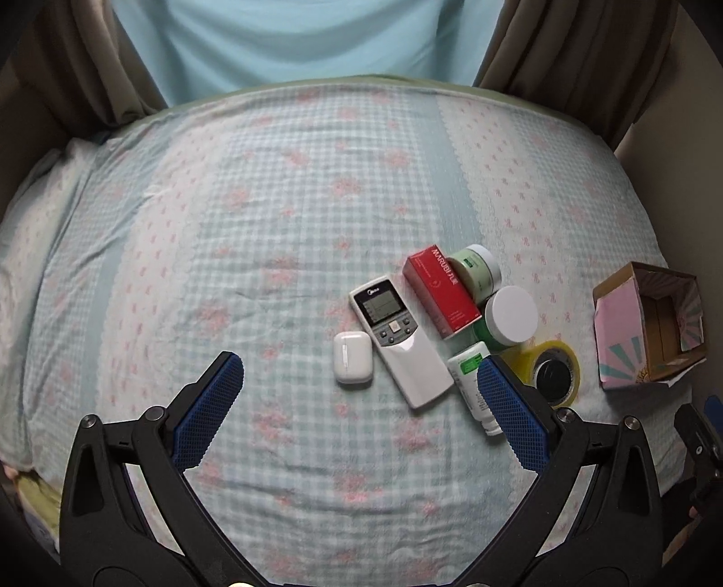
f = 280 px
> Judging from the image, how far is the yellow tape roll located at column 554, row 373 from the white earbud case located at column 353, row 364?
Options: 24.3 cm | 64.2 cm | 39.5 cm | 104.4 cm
24.3 cm
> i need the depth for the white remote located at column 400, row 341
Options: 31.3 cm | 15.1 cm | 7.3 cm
31.3 cm
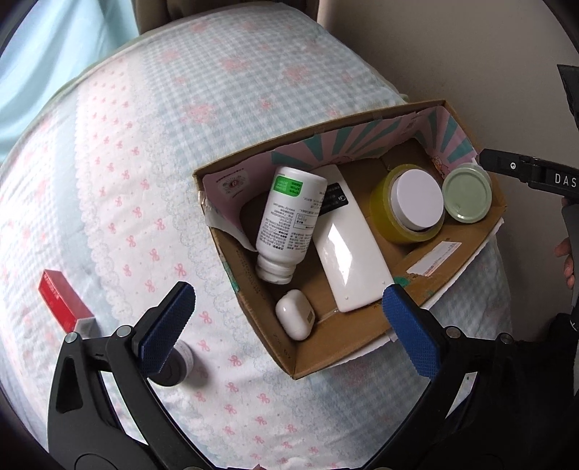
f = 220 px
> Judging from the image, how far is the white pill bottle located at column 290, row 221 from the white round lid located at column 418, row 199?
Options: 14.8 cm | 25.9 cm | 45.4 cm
14.8 cm
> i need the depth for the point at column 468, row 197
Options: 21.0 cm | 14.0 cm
21.0 cm
